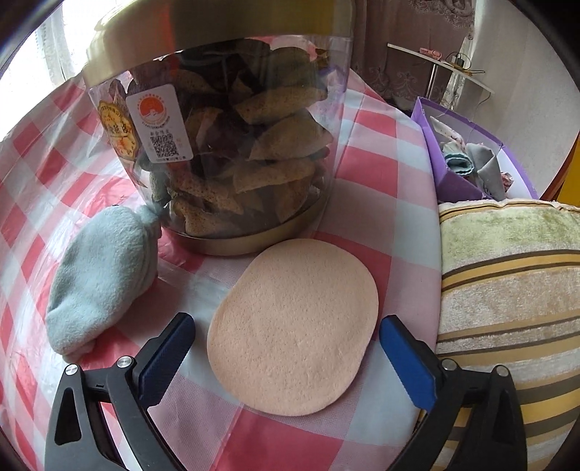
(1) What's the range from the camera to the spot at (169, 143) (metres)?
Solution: 0.063 metres.
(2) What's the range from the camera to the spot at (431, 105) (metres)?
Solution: 0.317 metres.
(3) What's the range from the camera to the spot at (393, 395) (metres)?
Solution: 0.089 metres.
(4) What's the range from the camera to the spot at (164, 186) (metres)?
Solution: 0.086 metres.
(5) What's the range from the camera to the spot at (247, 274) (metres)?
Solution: 0.122 metres.
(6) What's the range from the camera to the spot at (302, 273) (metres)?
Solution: 0.121 metres.
